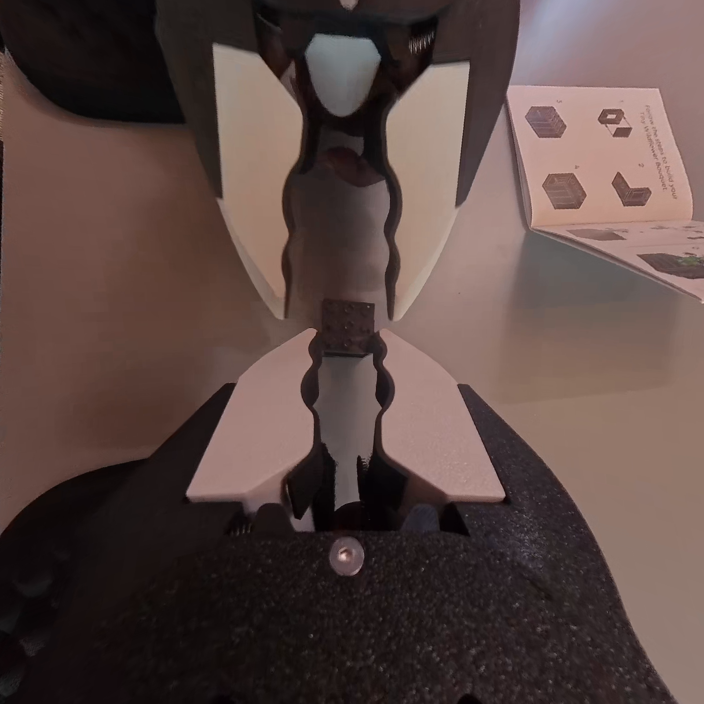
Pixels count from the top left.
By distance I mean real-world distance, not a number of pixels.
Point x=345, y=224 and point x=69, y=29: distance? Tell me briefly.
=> 6.6 inches
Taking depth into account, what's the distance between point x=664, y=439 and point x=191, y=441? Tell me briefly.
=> Roughly 10.3 inches in a straight line.
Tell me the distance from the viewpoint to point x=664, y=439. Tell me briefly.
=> Its depth is about 7.3 inches.
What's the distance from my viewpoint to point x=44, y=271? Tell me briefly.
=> I'd estimate 6.1 inches.
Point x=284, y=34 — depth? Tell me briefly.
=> 3.3 inches from the camera.
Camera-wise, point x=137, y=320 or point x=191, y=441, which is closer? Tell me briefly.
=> Point x=191, y=441 is closer.
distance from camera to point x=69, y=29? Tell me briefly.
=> Around 5.9 inches.
